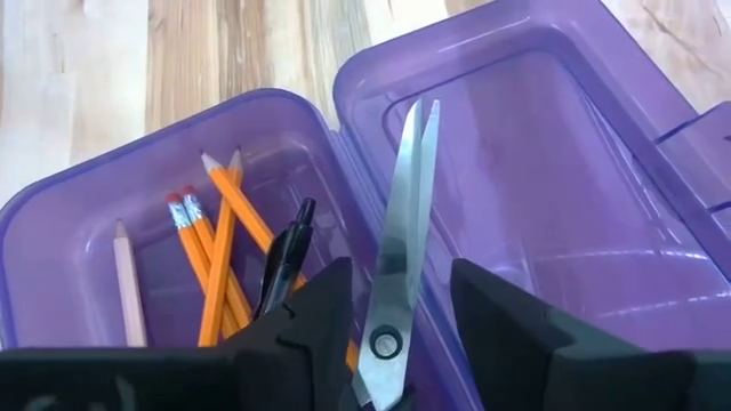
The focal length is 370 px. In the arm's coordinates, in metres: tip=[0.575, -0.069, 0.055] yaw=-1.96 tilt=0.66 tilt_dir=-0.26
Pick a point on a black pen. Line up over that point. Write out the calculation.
Black pen: at (286, 247)
Spot straight below the gripper: (402, 275)
Gap right in the image: about -0.047 m
Gap up in the image: about 0.014 m
Image right, in the arm's axes = (cos(yaw), sin(yaw)) = (cos(-1.96), sin(-1.96)) = (-0.379, -0.925)
Image up, in the arm's axes = (-sin(yaw), cos(yaw)) = (0.925, -0.379)
Move = gap right * image right + gap up * image up = -0.047 * (-0.379, -0.925) + 0.014 * (0.925, -0.379) = (0.031, 0.038) m
Target = tip + move = (0.575, -0.069) + (0.031, 0.038) = (0.606, -0.031) m
Length of the move = sqrt(0.031^2 + 0.038^2) = 0.049 m
Already lined up (within 0.02 m)? 0.049 >= 0.02, so no
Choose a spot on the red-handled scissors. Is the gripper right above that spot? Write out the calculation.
Red-handled scissors: at (407, 195)
Spot straight below the gripper: (402, 275)
Gap right in the image: about 0.002 m
Gap up in the image: about 0.026 m
Image right, in the arm's axes = (cos(yaw), sin(yaw)) = (cos(-1.96), sin(-1.96)) = (-0.379, -0.925)
Image up, in the arm's axes = (-sin(yaw), cos(yaw)) = (0.925, -0.379)
Move = gap right * image right + gap up * image up = 0.002 * (-0.379, -0.925) + 0.026 * (0.925, -0.379) = (0.023, -0.012) m
Target = tip + move = (0.575, -0.069) + (0.023, -0.012) = (0.598, -0.081) m
Length of the move = sqrt(0.023^2 + (-0.012)^2) = 0.026 m
Lined up (within 0.02 m)? 0.026 >= 0.02, so no
